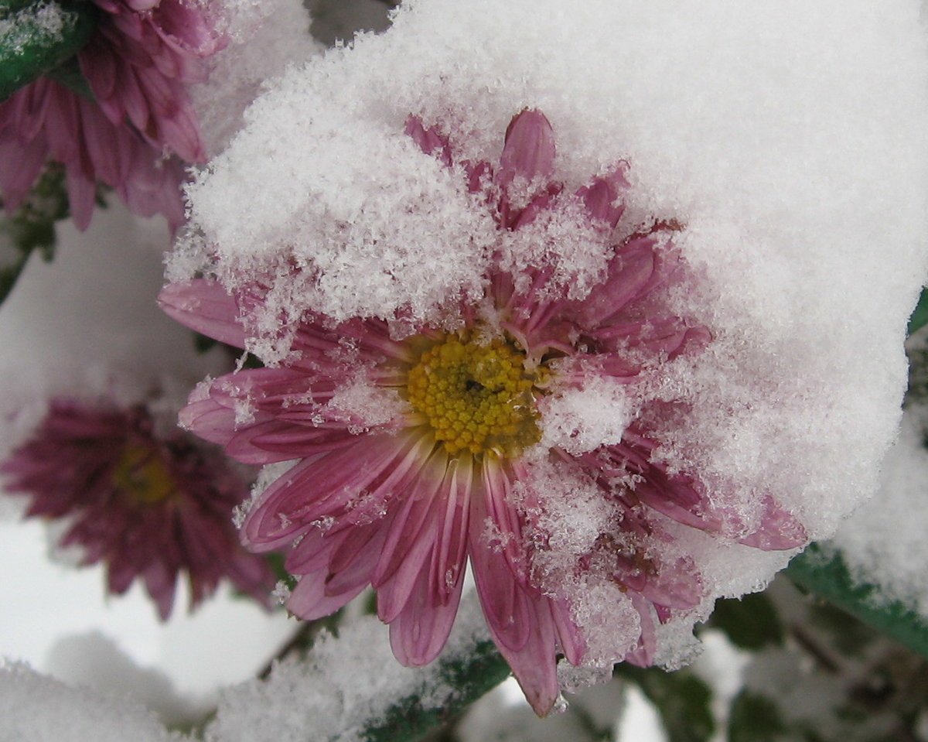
the magenta petal at column 316, row 491 real width: 0.006 metres
the yellow flower center at column 476, row 395_width: 0.015 metres
depth reading for the magenta petal at column 316, row 491: 0.129 metres
the yellow flower center at column 476, row 395 depth estimate: 0.138 metres
